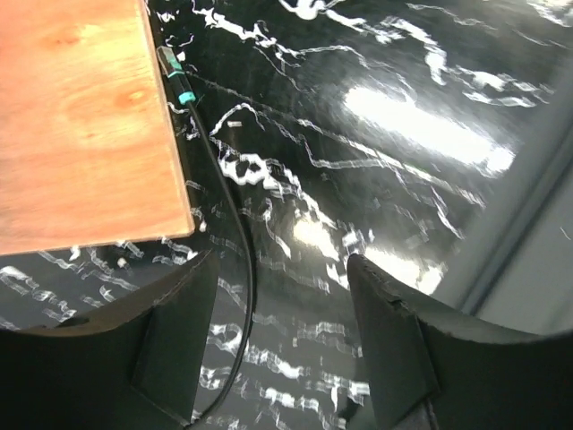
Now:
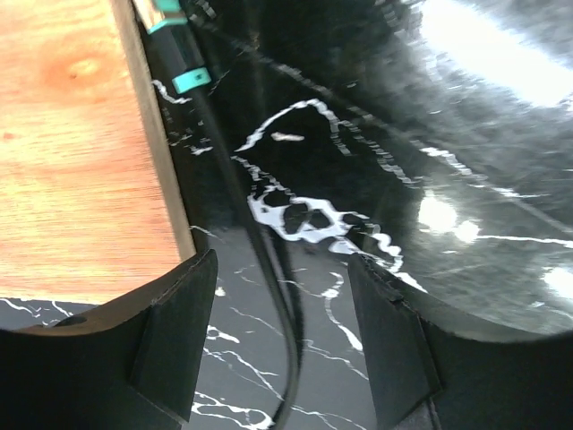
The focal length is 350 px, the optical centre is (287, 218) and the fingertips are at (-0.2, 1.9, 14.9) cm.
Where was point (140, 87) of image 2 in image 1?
[162, 103]
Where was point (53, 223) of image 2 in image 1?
[106, 185]
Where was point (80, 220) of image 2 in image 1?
[123, 181]
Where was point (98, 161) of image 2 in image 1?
[137, 143]
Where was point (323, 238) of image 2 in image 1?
[258, 178]
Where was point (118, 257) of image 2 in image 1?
[143, 202]
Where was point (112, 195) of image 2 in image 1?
[143, 162]
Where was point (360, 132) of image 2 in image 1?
[267, 116]
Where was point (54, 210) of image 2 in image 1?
[108, 176]
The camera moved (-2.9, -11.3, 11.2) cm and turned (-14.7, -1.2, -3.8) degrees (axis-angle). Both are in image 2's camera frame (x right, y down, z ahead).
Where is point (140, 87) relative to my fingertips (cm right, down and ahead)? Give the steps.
In image 1: (162, 103)
Lens distortion: small
Without the rotation = (162, 103) rotated by (14.7, 1.2, 3.8) degrees = (166, -16)
Parallax in y = -16 - 87 = -103 px
Pixels from centre = -16 - 218 = -234 px
Depth = (focal length × move down - pixels from centre × move ahead) / parallax = (350 × (-11.3) - (-234) × 11.2) / (-103) = (-3955 - (-2620.8)) / (-103) = -1334.2 / (-103) = 13.0 cm
Right of the camera = (x - centre x) × depth / focal length = (140 - 287) × 13.0 / 350 = -5.5 cm
Down from the camera = (y - centre y) × depth / focal length = (87 - 218) × 13.0 / 350 = -4.9 cm
Offset = (right, down, depth) - fingertips = (-5.5, -4.9, 13.0) - (-0.2, 1.9, 14.9) = (-5.3, -6.8, -1.9) cm
Is that point where the fingertips would close? no
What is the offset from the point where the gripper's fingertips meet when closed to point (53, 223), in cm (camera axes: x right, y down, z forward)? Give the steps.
In image 1: (106, 185)
Lens distortion: small
Without the rotation = (106, 185) rotated by (14.7, 1.2, 3.8) degrees = (110, 78)
Parallax in y = 78 - 223 = -145 px
Pixels from centre = 78 - 218 = -140 px
Depth = (focal length × move down - pixels from centre × move ahead) / parallax = (350 × (-11.3) - (-140) × 11.2) / (-145) = (-3955 - (-1568)) / (-145) = -2387 / (-145) = 16.5 cm
Right of the camera ≈ -11.2 cm
Down from the camera ≈ 0.3 cm
Offset = (right, down, depth) - fingertips = (-11.2, 0.3, 16.5) - (-0.2, 1.9, 14.9) = (-11.0, -1.6, 1.6) cm
Is that point where the fingertips would close? no
